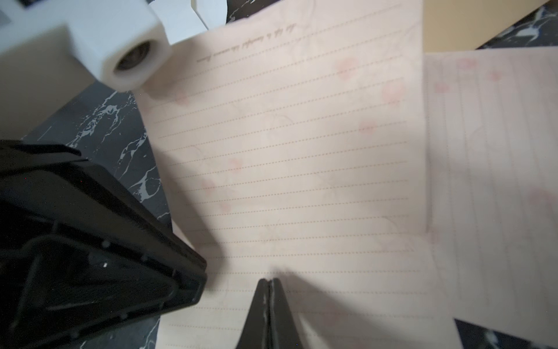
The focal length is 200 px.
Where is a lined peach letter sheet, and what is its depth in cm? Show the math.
Pixel: (491, 90)
Edges: (491, 49), (491, 327)
Size in the image = 327 - 49 = 278 px
Physical size ≈ 13.7 cm
Distance = focal length · physical size / size in the image = 200 · 13.7 / 278 = 9.9 cm
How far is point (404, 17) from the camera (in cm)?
7.9
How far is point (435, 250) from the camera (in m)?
0.084
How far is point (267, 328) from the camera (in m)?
0.075
